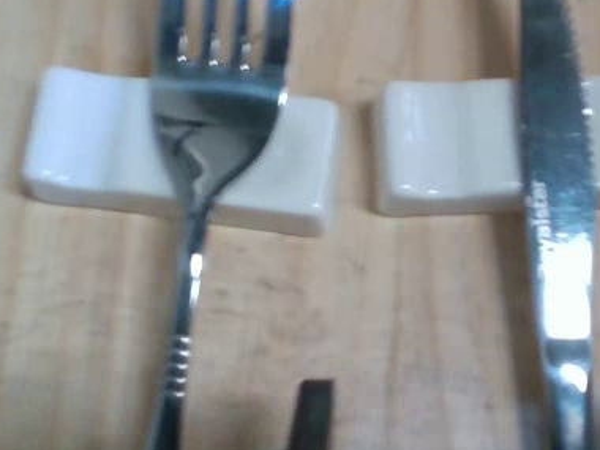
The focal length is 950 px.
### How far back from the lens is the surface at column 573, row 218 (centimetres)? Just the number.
23.7

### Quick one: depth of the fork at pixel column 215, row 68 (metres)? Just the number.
0.240

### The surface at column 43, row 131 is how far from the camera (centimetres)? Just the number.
24.3

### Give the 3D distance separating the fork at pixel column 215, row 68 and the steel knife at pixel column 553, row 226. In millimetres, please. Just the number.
93

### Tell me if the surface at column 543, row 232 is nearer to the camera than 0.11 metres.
no

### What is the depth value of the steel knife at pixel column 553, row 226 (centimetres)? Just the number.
23.7

